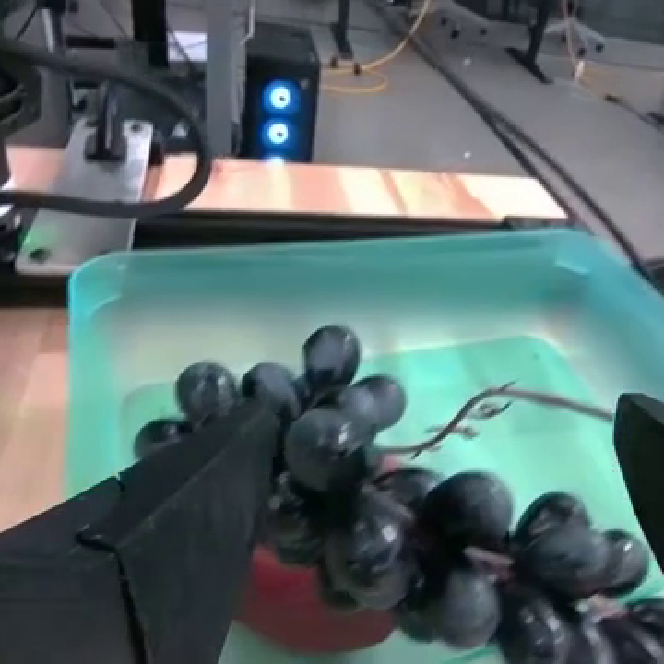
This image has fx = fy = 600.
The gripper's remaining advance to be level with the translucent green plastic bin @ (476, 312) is 22.6 cm.
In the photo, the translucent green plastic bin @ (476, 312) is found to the right of the gripper.
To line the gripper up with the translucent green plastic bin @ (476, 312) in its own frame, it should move 3.1 cm to the right and 5.6 cm down.
